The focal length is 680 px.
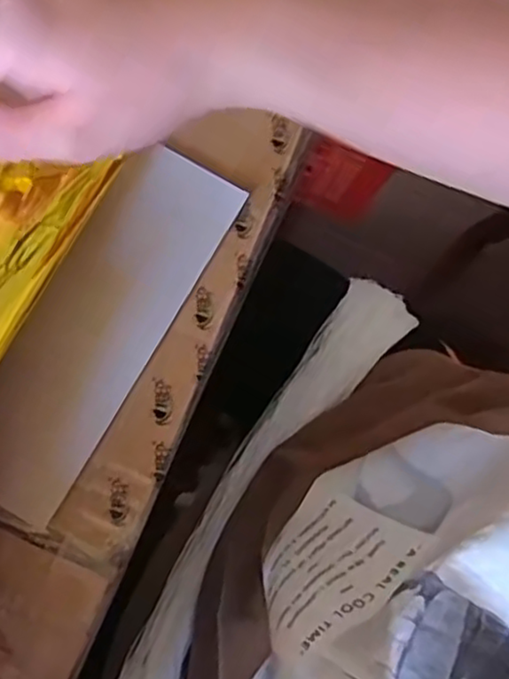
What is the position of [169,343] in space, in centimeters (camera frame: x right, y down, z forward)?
(-4.3, 0.2, 32.7)

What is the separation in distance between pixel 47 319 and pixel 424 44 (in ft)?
0.63

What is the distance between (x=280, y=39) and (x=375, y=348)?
0.34m

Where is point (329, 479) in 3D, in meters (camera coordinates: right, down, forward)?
(0.039, 0.080, 0.396)

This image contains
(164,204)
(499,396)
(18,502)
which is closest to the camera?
(18,502)

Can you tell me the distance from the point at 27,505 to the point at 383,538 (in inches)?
6.67

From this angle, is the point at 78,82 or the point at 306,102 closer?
the point at 78,82

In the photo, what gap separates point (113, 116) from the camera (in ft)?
0.78

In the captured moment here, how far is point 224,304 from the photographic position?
0.34m

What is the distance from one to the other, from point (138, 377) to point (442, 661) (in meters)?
0.17

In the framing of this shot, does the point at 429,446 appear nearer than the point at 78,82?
No

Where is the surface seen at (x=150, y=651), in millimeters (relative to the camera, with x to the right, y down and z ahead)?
(-72, 211, 447)

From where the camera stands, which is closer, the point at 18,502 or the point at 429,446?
the point at 18,502

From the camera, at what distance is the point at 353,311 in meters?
0.59

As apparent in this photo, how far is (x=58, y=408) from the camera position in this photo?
303mm

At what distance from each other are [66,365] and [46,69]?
0.432 ft

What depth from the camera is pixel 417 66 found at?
275 mm

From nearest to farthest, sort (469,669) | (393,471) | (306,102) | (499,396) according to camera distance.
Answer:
1. (469,669)
2. (306,102)
3. (393,471)
4. (499,396)

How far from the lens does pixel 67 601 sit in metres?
0.30

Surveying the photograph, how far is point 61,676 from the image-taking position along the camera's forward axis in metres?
0.29

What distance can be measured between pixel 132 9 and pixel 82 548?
0.23m

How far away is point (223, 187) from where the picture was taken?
0.34 meters

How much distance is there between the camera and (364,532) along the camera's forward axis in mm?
346
